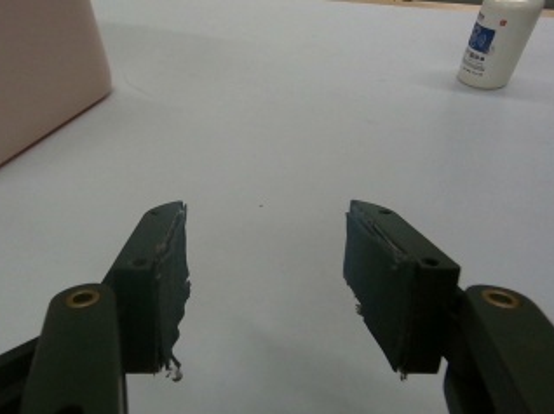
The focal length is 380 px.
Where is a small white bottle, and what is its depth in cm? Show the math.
Position in the image: (492, 40)
Edges: (472, 29), (524, 50)
Size in pixels = sqrt((524 - 472)^2 + (50 - 29)^2) = 56 px
Actual size: about 3.3 cm
Distance from the camera = focal length * actual size / size in pixels = 380 * 3.3 / 56 = 22.4 cm
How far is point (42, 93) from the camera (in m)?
0.228
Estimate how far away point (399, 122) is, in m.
0.228
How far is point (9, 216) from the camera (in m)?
0.196
